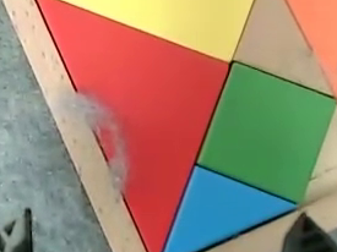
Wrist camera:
depth reading for the green square located at (267, 130): 0.176 m
direct distance the light blue triangle located at (218, 210)–the green square located at (267, 130): 0.030 m
the green square located at (267, 130) aperture needed: 0.034 m
